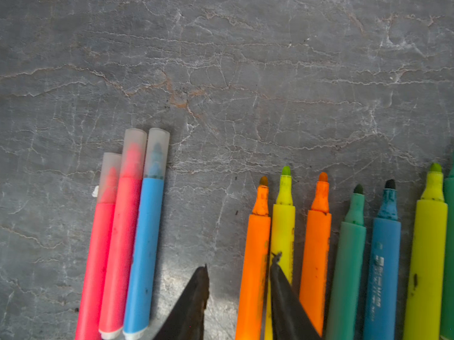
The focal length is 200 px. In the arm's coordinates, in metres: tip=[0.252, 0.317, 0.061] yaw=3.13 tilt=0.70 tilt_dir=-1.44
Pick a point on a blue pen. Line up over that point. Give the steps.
Blue pen: pixel (137, 313)
Spot straight below the gripper: (241, 259)
Offset right in the picture ≈ -0.068 m
Offset up in the picture ≈ -0.031 m
Picture right, in the arm's axes = (cos(yaw), sin(yaw)) = (cos(3.13), sin(3.13)) = (-1.000, 0.012)
Picture up, in the arm's axes = (-sin(yaw), cos(yaw)) = (-0.012, -1.000)
Move = offset right × picture right + offset up × picture up = -0.068 × (-1.000, 0.012) + (-0.031) × (-0.012, -1.000) = (0.068, 0.030) m
New position = tip + move = (0.252, 0.317) + (0.068, 0.030) = (0.320, 0.347) m
Length of the move = √(0.068² + 0.030²) = 0.074 m
Lined up to begin with (within 0.02 m)? 0.074 ≥ 0.02, so no
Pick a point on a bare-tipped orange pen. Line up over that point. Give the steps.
Bare-tipped orange pen: pixel (317, 239)
Spot straight below the gripper: (241, 259)
Offset right in the picture ≈ 0.049 m
Offset up in the picture ≈ 0.013 m
Picture right, in the arm's axes = (cos(yaw), sin(yaw)) = (cos(3.13), sin(3.13)) = (-1.000, 0.012)
Picture up, in the arm's axes = (-sin(yaw), cos(yaw)) = (-0.012, -1.000)
Move = offset right × picture right + offset up × picture up = 0.049 × (-1.000, 0.012) + 0.013 × (-0.012, -1.000) = (-0.049, -0.012) m
New position = tip + move = (0.252, 0.317) + (-0.049, -0.012) = (0.203, 0.305) m
Length of the move = √((-0.049)² + (-0.012)²) = 0.050 m
Lined up to begin with (within 0.02 m)? 0.050 ≥ 0.02, so no
